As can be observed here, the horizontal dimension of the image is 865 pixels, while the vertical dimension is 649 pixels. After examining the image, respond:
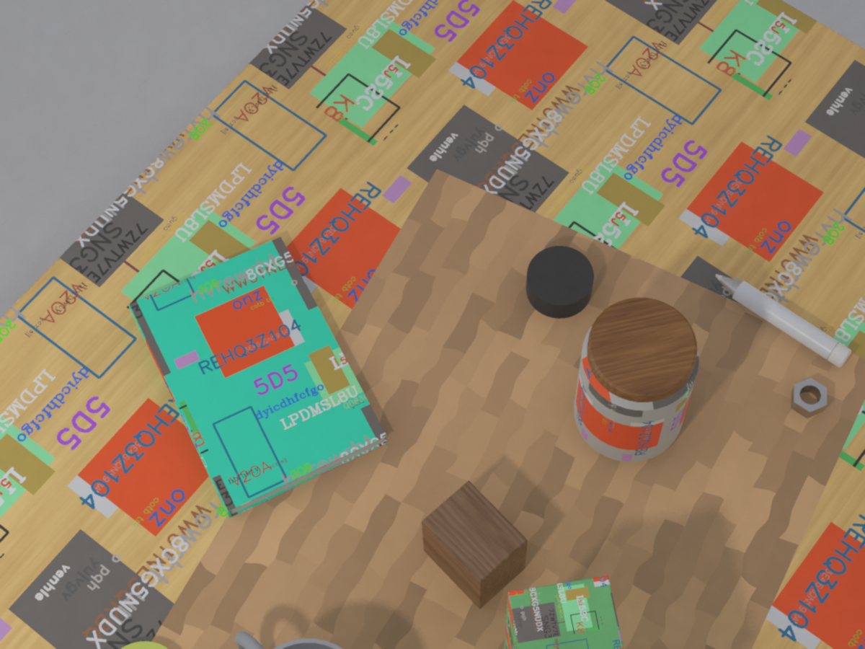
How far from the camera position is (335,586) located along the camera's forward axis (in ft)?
4.294

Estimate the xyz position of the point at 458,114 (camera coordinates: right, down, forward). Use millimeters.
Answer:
(23, -182, 1490)

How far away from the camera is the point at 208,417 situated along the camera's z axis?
1.355 m

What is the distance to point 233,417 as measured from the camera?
135.4 cm

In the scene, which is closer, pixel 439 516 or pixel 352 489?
pixel 439 516

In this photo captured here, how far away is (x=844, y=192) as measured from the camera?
145.0 cm

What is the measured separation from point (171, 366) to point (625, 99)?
45.5 cm

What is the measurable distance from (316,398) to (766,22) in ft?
1.746

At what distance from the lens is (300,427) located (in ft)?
4.427

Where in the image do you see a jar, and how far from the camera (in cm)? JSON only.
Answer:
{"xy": [635, 379], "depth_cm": 123.7}

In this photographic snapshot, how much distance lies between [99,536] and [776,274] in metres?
0.585

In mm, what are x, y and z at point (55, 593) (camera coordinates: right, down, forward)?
(-287, 205, 1311)

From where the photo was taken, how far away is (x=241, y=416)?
135.5 cm

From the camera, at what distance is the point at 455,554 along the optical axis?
1245 mm

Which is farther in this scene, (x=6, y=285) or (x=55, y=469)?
(x=6, y=285)

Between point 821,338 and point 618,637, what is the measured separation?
0.373m

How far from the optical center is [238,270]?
141.1 centimetres

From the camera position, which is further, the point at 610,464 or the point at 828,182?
the point at 828,182

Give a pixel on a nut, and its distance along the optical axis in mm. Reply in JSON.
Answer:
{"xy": [813, 389], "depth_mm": 1364}
